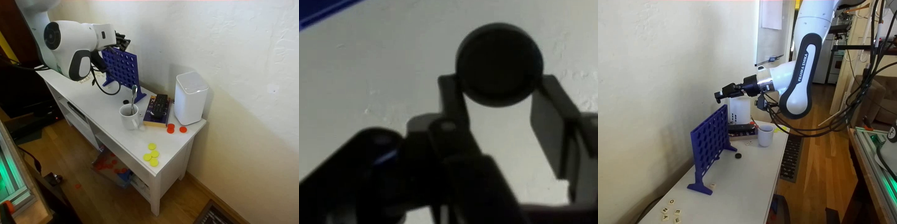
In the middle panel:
What would you say the width of the dark flat round disc @ column 499, row 63 is?
The dark flat round disc @ column 499, row 63: about 3.2 centimeters.
What's the camera depth reading for the dark flat round disc @ column 499, row 63?
Around 16.9 centimeters.
